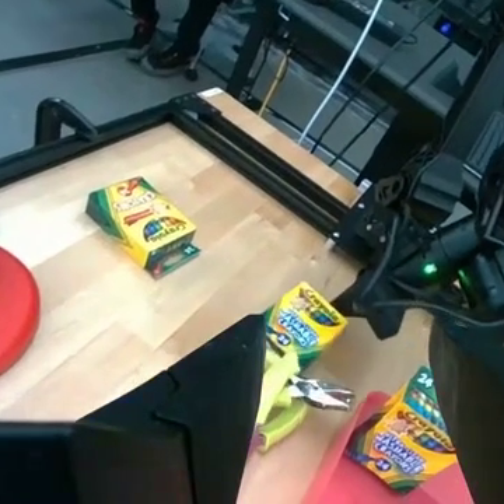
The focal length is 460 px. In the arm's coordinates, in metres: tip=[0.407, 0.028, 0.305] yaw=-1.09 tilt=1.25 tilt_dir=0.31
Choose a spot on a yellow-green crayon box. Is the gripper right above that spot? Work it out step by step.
Yellow-green crayon box: pixel (401, 443)
Where the gripper would land: below the image
Gap right in the image ≈ 0.212 m
Gap up in the image ≈ 0.131 m
Image right, in the arm's axes = (cos(yaw), sin(yaw)) = (cos(-1.09), sin(-1.09)) = (0.462, -0.887)
Image up, in the arm's axes = (-sin(yaw), cos(yaw)) = (0.887, 0.462)
Move = gap right × image right + gap up × image up = 0.212 × (0.462, -0.887) + 0.131 × (0.887, 0.462) = (0.214, -0.128) m
Goal = tip + move = (0.407, 0.028) + (0.214, -0.128) = (0.621, -0.100) m
Length of the move = √(0.214² + (-0.128)²) = 0.249 m
Lined up (within 0.02 m)? 0.249 ≥ 0.02, so no
